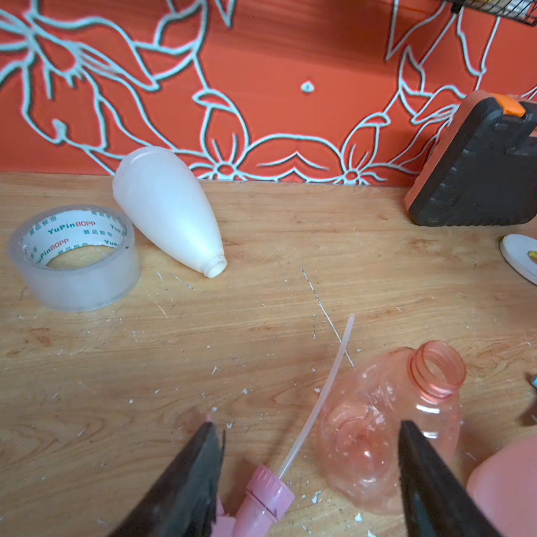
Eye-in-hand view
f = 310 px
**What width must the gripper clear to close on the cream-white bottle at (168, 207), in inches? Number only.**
3

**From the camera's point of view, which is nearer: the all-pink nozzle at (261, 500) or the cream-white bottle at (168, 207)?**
all-pink nozzle

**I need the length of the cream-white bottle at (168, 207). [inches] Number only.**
6

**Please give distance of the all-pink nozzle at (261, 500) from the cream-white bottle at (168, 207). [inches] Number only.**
9

